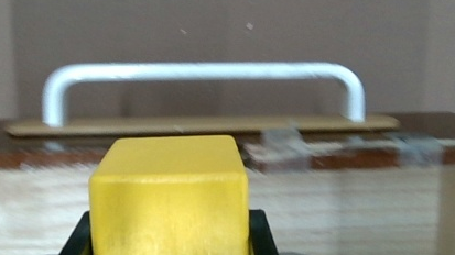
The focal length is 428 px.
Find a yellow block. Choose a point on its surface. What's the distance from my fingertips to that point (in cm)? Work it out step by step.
Where the fingertips would meet: pixel (174, 230), depth ~ 16.4 cm
Yellow block: pixel (167, 227), depth ~ 13.5 cm
Forward = object depth - fingertip depth = 13.5 - 16.4 = -2.9 cm
Right of the fingertips ~ 0.0 cm
Down from the fingertips ~ -1.1 cm
Distance = sqrt(forward**2 + right**2 + down**2) = sqrt((-2.9)**2 + 0.0**2 + (-1.1)**2) = 3.1 cm
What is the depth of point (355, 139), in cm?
20.3
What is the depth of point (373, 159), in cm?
18.8
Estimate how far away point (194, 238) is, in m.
0.135
